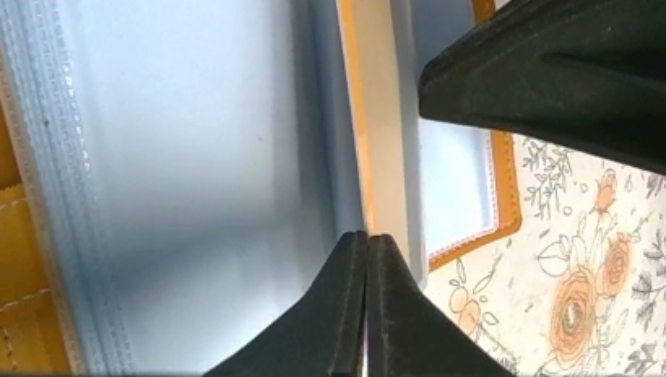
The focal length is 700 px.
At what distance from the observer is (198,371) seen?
0.483ft

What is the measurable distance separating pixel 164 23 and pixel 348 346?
7.5 cm

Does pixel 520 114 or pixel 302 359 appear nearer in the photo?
pixel 302 359

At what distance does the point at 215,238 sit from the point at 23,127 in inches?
1.78

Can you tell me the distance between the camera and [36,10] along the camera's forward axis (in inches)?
4.44

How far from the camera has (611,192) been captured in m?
0.300

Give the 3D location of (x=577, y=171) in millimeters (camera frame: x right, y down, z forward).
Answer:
(99, -7, 275)

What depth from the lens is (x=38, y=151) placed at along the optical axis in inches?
4.62

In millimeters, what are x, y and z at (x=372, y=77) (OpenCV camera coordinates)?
(9, -26, 162)

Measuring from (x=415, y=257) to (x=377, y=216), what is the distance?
0.89 inches

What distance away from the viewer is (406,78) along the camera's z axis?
0.581 ft

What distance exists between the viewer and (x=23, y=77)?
4.48 inches

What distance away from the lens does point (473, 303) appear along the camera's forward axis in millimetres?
234

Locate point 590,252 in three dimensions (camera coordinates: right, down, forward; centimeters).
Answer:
(11.0, 2.7, 29.1)

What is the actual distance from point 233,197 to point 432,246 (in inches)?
2.91

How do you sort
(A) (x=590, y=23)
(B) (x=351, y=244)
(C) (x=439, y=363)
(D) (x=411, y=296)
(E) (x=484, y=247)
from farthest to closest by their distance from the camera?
(E) (x=484, y=247)
(A) (x=590, y=23)
(B) (x=351, y=244)
(D) (x=411, y=296)
(C) (x=439, y=363)

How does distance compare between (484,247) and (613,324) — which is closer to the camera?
(484,247)

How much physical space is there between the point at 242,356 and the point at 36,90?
0.061m

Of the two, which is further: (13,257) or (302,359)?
(13,257)

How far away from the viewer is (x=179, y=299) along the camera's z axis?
0.142 metres

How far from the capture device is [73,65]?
11.9cm

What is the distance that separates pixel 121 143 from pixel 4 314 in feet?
0.112

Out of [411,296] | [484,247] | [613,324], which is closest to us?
[411,296]
